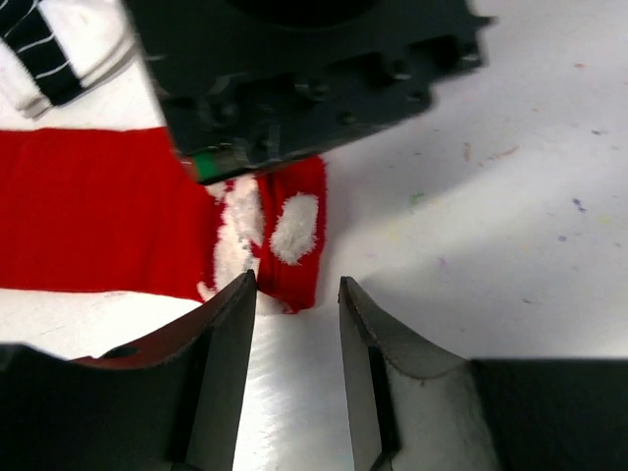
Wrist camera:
- What is the direct line distance between pixel (53, 94) and pixel (500, 227)?
[A] 45.8 cm
[B] 94.1 cm
[C] 22.3 cm
- C
- Pixel (333, 365) vs pixel (180, 19), which is nearer the lens?
[A] pixel (180, 19)
[B] pixel (333, 365)
- A
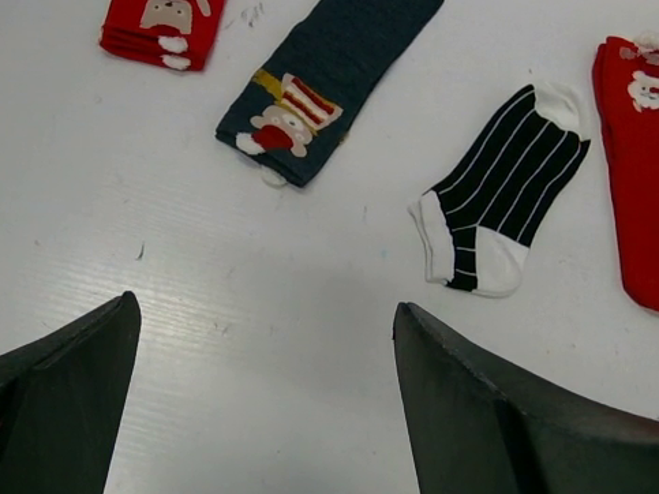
- What is the direct line distance between pixel (22, 49) and pixel (82, 420)?
[A] 76.8 cm
[B] 37.6 cm
[C] 18.5 cm
[D] 9.0 cm
- B
- Pixel (88, 482) vs pixel (442, 202), which is nearer the lens?
[A] pixel (442, 202)
[B] pixel (88, 482)
- B
